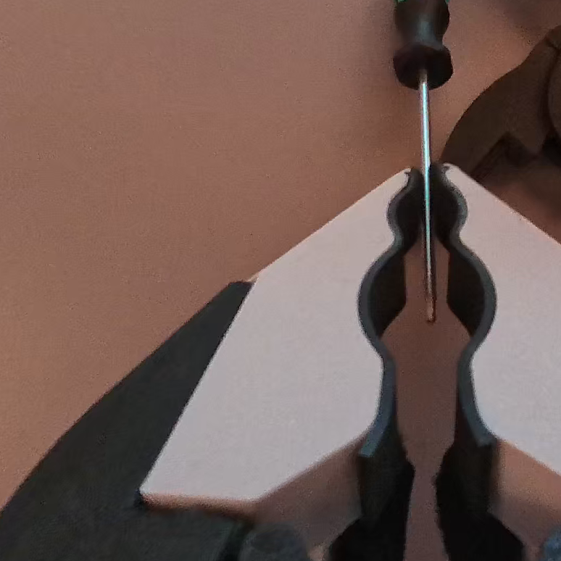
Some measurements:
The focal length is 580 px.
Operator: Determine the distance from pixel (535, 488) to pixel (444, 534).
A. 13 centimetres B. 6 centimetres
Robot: A
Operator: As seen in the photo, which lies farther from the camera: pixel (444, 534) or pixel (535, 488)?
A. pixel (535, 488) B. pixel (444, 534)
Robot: B
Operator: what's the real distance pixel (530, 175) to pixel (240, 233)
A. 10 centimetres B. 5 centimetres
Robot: A
